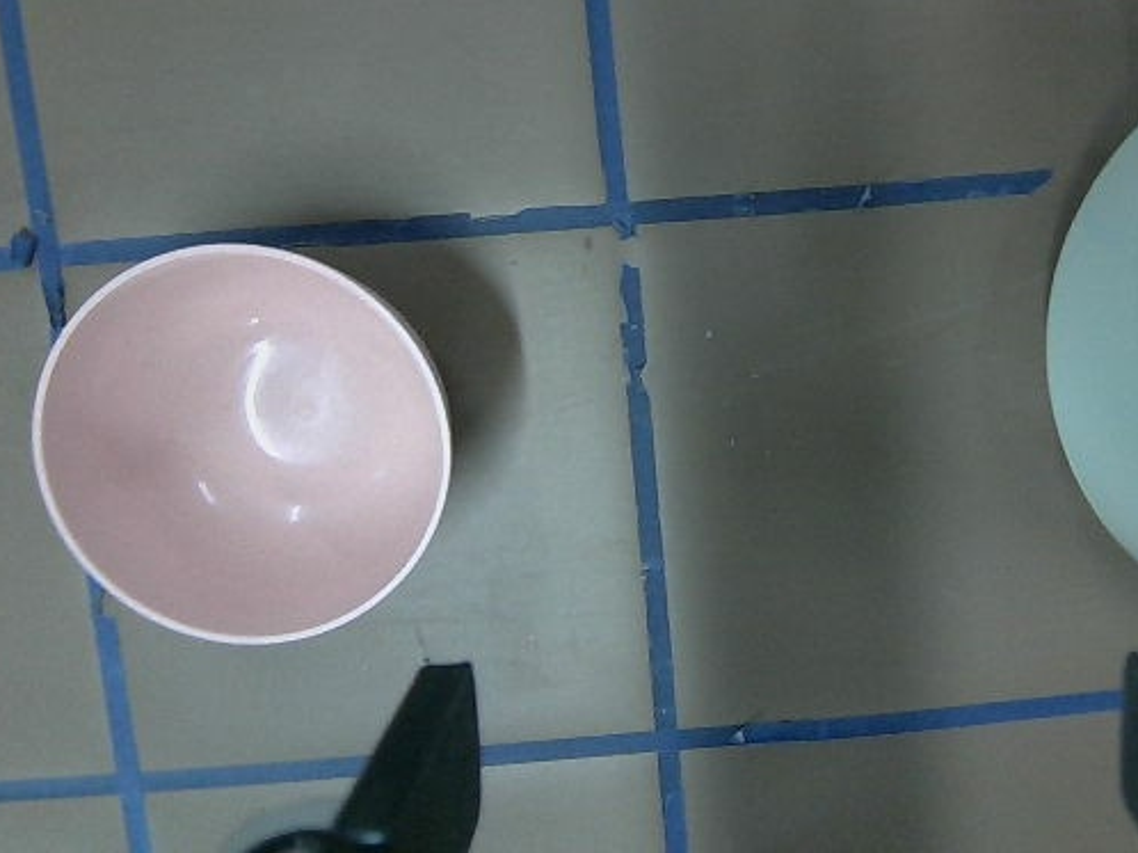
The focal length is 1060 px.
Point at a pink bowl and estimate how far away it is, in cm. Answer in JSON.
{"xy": [243, 424], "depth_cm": 44.5}
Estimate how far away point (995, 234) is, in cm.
45.9
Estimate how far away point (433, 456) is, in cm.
43.6
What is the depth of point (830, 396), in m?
0.47
